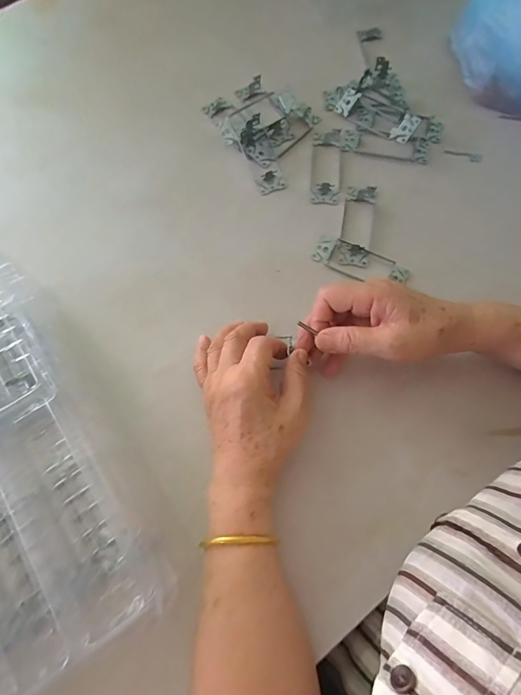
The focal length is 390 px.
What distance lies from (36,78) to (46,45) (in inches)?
2.32

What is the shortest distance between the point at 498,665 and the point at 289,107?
0.55 meters

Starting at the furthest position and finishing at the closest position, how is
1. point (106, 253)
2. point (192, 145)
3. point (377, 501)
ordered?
point (192, 145) > point (106, 253) > point (377, 501)

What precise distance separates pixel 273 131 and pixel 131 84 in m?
0.23

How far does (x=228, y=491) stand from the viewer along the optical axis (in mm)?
316

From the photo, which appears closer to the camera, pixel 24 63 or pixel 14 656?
pixel 14 656

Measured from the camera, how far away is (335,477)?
36.1 centimetres

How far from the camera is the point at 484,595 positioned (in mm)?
212

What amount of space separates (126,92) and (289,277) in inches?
14.39

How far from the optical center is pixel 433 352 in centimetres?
33.9

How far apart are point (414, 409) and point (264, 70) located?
0.45m

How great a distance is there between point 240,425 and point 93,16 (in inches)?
25.10

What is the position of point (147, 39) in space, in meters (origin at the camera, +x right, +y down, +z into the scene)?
(-0.164, -0.447, 0.571)

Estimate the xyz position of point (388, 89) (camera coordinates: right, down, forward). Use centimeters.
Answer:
(16.8, -33.9, 51.7)

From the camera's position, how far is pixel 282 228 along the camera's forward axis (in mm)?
461

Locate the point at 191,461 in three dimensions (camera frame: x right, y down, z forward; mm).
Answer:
(-70, 115, 398)

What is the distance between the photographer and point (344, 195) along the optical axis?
18.58 inches

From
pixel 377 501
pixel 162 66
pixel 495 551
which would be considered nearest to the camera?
pixel 495 551

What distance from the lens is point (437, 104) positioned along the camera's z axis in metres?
0.56

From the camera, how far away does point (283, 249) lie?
45.3 centimetres

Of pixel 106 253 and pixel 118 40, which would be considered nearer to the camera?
pixel 106 253

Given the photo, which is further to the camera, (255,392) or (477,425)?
(477,425)

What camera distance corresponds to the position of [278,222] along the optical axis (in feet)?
1.52
